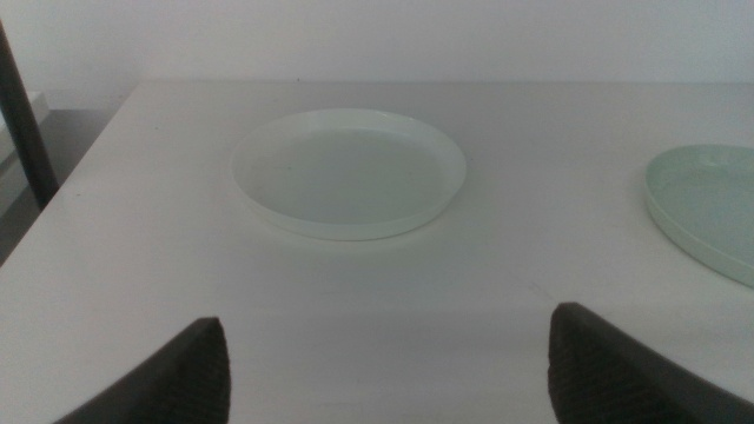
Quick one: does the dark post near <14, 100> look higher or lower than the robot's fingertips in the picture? Higher
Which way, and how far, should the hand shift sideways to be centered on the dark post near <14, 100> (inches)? Left 9.8 in
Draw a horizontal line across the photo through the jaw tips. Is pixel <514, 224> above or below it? Above
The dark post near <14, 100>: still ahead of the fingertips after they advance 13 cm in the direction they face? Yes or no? Yes
